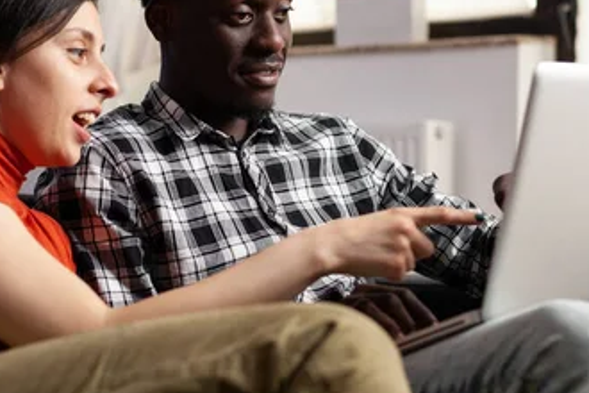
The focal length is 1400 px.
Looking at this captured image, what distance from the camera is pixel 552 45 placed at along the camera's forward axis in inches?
125

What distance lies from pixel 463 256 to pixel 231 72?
393 millimetres

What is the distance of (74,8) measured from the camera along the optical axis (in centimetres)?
155

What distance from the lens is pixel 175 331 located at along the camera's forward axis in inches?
46.2

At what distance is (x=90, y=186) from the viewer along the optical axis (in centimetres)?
170

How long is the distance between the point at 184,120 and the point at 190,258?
21 centimetres

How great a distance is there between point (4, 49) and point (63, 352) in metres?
0.45

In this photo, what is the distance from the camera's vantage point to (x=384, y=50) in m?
3.29

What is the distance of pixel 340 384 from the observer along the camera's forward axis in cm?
112

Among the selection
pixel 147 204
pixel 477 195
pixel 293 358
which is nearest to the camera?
pixel 293 358

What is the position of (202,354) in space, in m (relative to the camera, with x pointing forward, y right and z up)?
(1.15, -0.08, -0.13)

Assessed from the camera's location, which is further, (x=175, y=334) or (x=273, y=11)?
(x=273, y=11)

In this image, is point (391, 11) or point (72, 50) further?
point (391, 11)

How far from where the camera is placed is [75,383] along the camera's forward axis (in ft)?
3.73

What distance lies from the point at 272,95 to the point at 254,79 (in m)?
0.05

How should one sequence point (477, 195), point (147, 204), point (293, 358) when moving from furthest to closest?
point (477, 195) → point (147, 204) → point (293, 358)

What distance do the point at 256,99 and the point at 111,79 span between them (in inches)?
12.6

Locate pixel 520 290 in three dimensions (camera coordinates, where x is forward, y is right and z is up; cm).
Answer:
(144, 23, -10)

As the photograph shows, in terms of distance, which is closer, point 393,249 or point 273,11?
point 393,249

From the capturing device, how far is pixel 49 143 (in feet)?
5.00

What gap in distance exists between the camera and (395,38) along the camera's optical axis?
3.28 m

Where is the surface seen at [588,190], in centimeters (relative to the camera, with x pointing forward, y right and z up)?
(141, 29, 1)

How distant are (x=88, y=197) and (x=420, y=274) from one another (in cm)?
50
